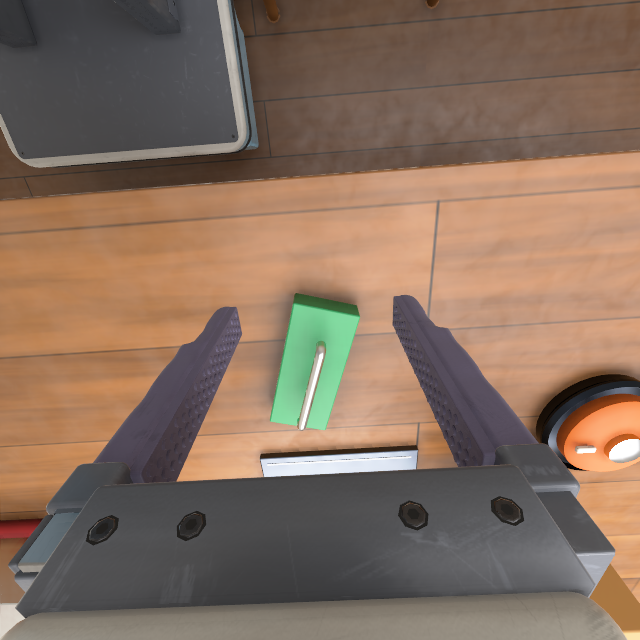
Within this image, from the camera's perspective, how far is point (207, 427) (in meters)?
0.426

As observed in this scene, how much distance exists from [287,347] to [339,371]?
0.064m

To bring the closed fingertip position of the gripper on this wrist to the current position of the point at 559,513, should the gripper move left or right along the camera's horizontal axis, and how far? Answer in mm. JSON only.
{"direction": "right", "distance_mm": 48}

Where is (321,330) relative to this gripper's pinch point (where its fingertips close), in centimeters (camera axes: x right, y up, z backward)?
(0.4, -1.3, -16.0)

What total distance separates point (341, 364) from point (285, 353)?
2.45 inches

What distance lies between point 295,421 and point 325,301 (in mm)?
154

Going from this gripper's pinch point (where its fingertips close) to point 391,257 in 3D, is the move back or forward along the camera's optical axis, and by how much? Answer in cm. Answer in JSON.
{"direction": "forward", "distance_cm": 15.7}

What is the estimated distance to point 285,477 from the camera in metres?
0.060

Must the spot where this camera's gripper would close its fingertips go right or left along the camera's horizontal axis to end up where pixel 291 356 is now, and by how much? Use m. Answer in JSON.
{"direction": "left", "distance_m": 0.029}

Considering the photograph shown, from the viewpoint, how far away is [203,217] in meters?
0.307

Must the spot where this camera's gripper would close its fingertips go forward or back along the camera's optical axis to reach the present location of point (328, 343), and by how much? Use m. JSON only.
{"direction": "forward", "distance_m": 0.167}

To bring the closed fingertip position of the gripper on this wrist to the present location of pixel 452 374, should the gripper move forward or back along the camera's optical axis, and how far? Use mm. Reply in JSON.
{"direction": "back", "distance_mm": 68}

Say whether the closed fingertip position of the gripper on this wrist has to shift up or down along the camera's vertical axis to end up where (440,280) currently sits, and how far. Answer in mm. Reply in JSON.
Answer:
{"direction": "up", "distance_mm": 40}

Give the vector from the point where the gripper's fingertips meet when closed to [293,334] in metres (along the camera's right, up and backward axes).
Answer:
(-0.025, -0.018, -0.162)

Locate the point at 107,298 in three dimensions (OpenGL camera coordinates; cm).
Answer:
(-23.0, 2.3, -34.3)

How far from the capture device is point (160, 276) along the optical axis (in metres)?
0.333

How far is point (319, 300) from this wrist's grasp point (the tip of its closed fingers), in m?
0.168

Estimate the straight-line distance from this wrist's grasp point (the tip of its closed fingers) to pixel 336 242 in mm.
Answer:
169

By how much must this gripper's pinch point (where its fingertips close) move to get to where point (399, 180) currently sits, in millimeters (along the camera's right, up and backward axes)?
(76, 127, -126)

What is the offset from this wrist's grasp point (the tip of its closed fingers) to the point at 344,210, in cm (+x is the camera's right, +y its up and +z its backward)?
(2.6, 10.3, -13.7)
